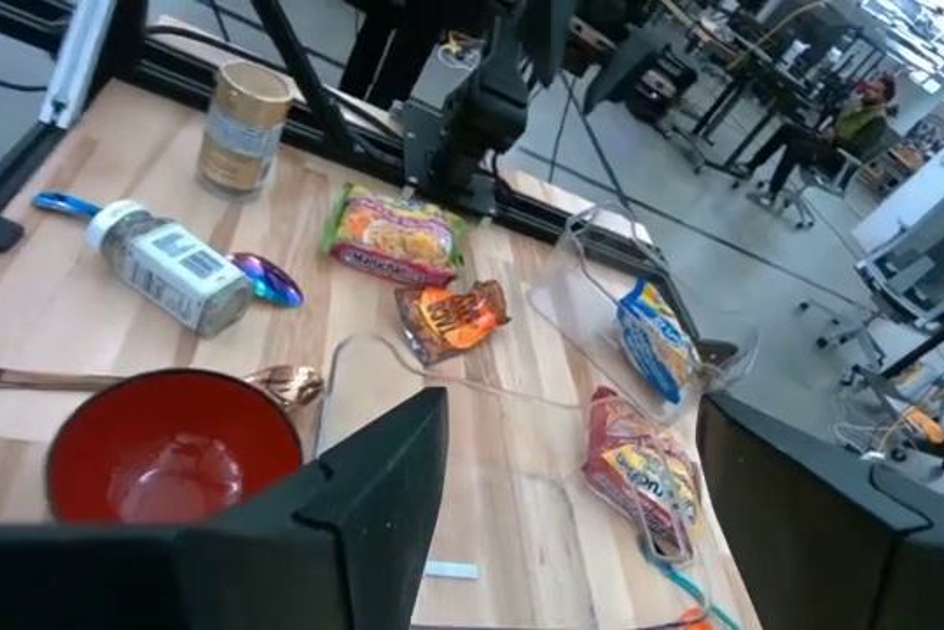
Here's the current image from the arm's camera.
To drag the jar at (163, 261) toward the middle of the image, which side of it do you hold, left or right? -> right
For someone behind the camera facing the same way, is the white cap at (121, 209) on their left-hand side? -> yes
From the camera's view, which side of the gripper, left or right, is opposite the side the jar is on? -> right
